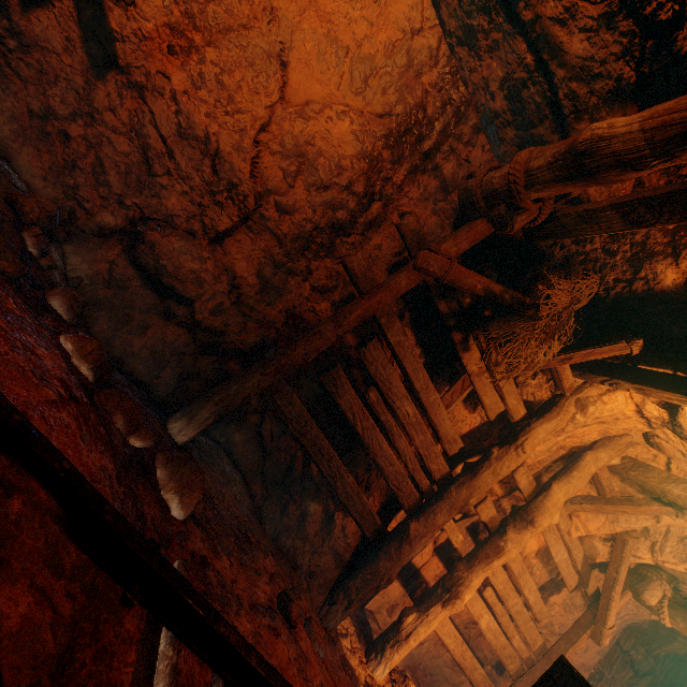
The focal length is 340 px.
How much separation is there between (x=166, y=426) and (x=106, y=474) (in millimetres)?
1407

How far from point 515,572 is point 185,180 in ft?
21.3

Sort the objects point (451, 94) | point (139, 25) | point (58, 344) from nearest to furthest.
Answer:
point (58, 344) → point (139, 25) → point (451, 94)

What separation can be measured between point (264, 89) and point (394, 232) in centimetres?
189

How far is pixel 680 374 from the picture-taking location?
3.66 metres

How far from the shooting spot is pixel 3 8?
2.52 meters

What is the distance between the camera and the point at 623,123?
226cm

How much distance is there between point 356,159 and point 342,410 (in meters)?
2.66

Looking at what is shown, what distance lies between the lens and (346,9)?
353 cm

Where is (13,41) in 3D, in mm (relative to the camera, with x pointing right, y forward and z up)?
(-2530, 2633, 2316)

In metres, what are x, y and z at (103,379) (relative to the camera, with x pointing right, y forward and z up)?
(-1.53, 2.19, -0.23)

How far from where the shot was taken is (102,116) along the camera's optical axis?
9.86ft

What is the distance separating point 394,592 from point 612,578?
329cm

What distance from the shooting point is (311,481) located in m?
4.01

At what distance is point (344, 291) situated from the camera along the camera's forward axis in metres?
3.79

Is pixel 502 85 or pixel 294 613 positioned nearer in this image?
pixel 294 613

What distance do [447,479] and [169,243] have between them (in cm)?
405

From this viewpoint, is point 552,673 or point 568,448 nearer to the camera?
point 552,673

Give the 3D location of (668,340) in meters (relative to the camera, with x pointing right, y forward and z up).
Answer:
(3.39, 3.58, 0.03)

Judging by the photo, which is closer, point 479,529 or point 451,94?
point 451,94

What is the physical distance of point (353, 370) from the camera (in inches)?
161

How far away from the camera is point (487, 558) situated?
14.1ft

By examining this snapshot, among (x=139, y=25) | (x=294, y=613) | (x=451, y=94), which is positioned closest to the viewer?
(x=294, y=613)
